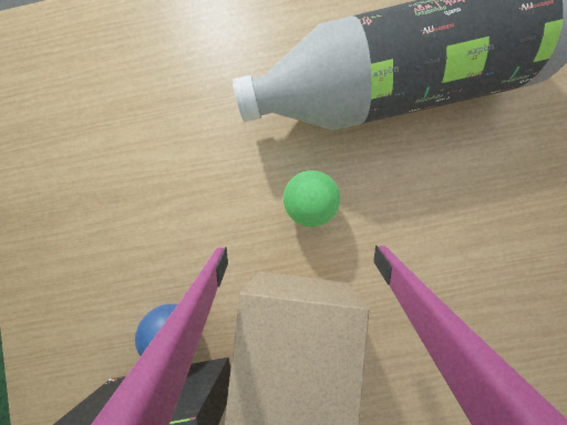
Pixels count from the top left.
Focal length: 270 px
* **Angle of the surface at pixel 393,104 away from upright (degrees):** 18
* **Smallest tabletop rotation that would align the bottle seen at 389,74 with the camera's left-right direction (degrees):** 12
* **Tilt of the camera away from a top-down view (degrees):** 5
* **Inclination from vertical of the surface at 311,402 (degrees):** 90
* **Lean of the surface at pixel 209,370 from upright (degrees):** 0
